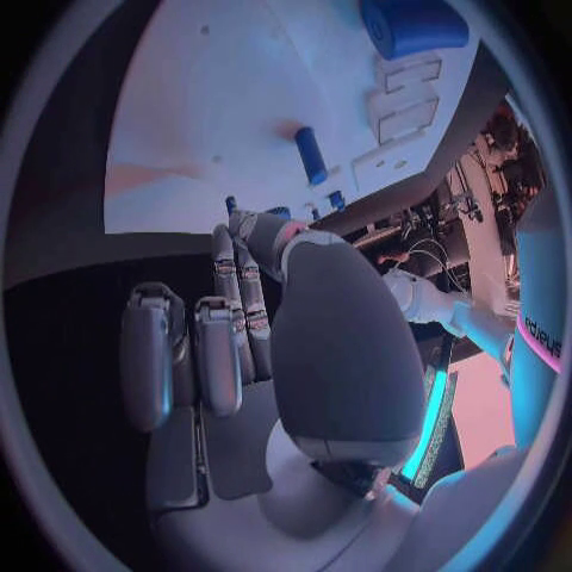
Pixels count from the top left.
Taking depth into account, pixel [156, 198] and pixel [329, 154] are 0.19 meters apart.
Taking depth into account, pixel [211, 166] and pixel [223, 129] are 0.04 meters apart.
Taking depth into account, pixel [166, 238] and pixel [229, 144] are 0.18 meters apart.
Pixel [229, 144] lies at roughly 0.10 meters from the camera.
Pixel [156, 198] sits 0.12 meters from the camera.
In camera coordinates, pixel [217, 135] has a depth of 0.09 meters.
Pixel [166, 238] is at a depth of 0.21 meters.
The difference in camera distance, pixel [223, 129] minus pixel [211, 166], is -0.03 meters.
